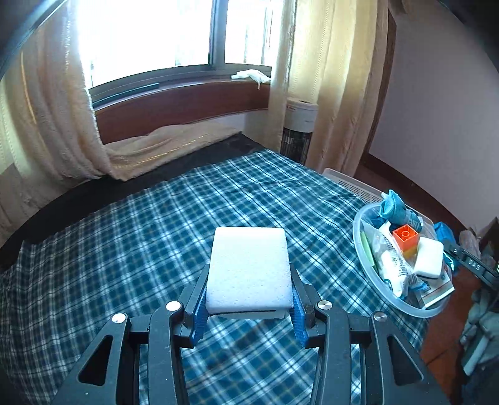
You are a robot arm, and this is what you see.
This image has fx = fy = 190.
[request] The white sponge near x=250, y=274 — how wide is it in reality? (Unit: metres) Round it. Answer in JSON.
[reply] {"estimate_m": 0.04}
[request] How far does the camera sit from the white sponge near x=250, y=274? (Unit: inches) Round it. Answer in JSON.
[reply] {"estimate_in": 4}
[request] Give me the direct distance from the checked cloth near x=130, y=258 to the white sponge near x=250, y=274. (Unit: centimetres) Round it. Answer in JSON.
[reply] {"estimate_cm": 21}
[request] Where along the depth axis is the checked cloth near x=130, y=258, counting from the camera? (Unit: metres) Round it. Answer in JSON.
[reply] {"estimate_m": 0.23}
